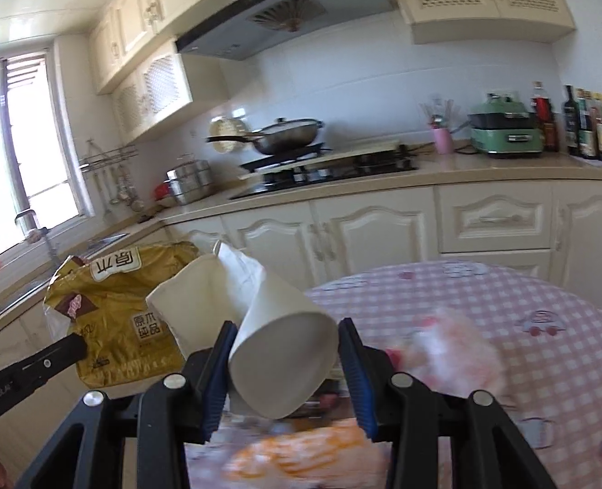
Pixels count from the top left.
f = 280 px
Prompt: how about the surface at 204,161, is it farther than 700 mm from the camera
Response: Yep.

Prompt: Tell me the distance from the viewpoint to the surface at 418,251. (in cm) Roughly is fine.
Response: 85 cm.

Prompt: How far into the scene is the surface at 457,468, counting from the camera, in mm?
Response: 49 mm.

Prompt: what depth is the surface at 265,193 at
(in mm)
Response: 1038 mm.

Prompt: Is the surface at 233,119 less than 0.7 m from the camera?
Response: Nope.

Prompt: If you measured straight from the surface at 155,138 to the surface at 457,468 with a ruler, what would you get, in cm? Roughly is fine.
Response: 220 cm.

